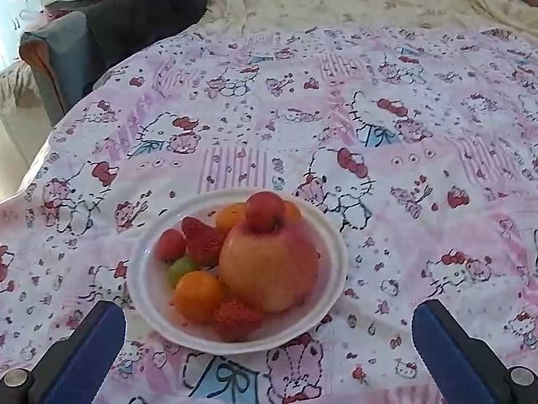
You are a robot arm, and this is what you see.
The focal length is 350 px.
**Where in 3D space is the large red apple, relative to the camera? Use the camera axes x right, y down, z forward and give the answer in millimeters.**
(3, 50, 256)

